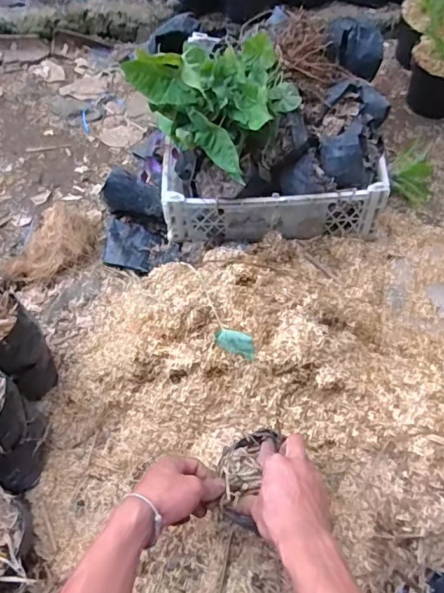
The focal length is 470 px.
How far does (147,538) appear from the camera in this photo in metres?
0.46

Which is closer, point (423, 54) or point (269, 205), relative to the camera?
point (269, 205)

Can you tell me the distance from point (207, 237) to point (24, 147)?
0.53 meters

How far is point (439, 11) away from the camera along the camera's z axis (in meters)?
1.08

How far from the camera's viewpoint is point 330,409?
2.168 feet

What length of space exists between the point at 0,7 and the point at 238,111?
0.96 meters

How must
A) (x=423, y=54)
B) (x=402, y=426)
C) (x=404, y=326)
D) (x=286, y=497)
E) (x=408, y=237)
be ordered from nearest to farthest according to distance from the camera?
(x=286, y=497), (x=402, y=426), (x=404, y=326), (x=408, y=237), (x=423, y=54)

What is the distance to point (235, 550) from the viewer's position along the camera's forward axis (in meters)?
0.61

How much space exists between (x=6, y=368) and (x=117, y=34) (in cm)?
104.4

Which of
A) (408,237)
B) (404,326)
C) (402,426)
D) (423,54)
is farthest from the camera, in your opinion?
(423,54)

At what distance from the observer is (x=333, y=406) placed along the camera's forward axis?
66.1cm

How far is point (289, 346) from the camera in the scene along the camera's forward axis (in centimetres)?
64.6

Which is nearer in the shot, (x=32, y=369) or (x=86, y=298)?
(x=32, y=369)

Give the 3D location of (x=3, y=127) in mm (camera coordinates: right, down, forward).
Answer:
(-525, -406, 1124)

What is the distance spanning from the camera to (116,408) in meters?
0.71

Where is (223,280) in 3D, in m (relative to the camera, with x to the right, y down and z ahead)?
(0.003, -0.025, 0.747)

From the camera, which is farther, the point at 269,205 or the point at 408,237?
the point at 408,237

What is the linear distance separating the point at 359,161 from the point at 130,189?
1.320 ft

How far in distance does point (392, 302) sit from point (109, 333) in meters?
0.50

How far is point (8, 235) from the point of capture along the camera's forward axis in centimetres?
91.3

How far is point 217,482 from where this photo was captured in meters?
0.56

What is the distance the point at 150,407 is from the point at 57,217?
1.287ft

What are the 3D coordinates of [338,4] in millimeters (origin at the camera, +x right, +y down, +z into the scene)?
(315, -794, 1270)
